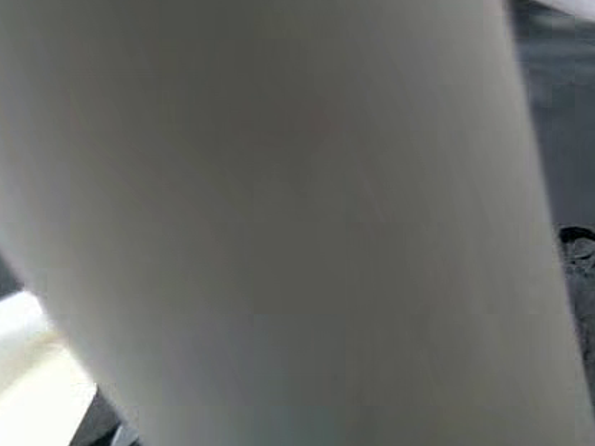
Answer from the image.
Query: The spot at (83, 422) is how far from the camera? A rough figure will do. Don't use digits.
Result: Seventy millimetres
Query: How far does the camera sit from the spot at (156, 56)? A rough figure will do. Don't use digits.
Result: Forty-one millimetres
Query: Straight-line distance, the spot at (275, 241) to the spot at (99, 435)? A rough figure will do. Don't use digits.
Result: Thirty-seven millimetres
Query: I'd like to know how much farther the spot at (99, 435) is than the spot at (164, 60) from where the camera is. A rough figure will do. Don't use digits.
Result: Twenty-six millimetres
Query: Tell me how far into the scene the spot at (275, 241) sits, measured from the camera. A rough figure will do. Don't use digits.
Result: Forty-seven millimetres
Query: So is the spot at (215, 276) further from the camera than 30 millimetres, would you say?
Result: Yes
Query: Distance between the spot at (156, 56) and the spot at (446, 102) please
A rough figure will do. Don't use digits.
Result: Twenty-two millimetres
